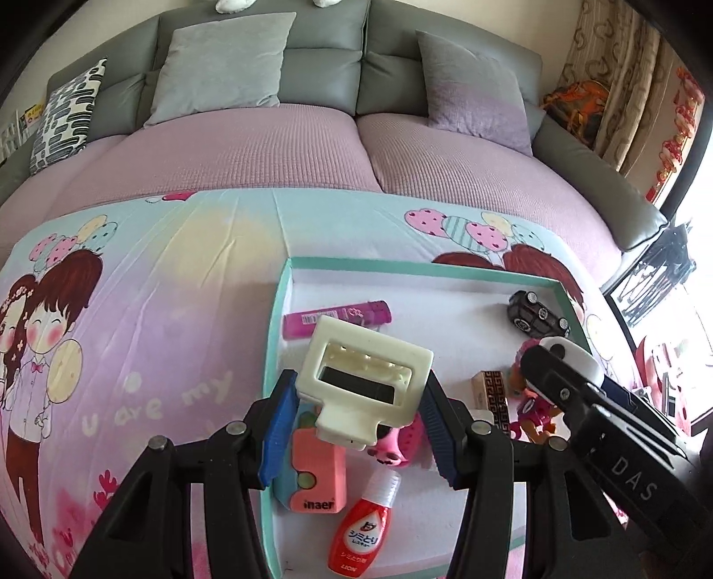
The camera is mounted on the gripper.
Find which of the surface at (587, 275) and the surface at (408, 433) lies farther from the camera. Reply in plain English.

The surface at (587, 275) is further away.

The surface at (500, 450) is how far from the surface at (587, 275)? Reply in plain English.

They're about 43.2 cm apart.

Next: the cartoon-print cloth located at (147, 312) or the surface at (130, 369), which is closer to the camera? Reply in plain English.

I'd say the surface at (130, 369).

Is the sofa located at (290, 147) or the surface at (538, 184) the nearer one? Reply in plain English.

The sofa located at (290, 147), by the look of it.

Compute the depth of the surface at (402, 412) in camera coordinates. Reply in plain English.

It's about 10.1 cm away.

Estimate the real-world distance between the sofa located at (290, 147) and the cartoon-print cloth located at (147, 312). Reply in plain English.

Somewhere around 36.7 cm.

The surface at (454, 103) — depth? Reply in plain English.

About 57.6 cm from the camera.

Compute the norm of the vector from the surface at (408, 433) to the surface at (538, 184). Reply in plain English.

I'd say 67.6 cm.

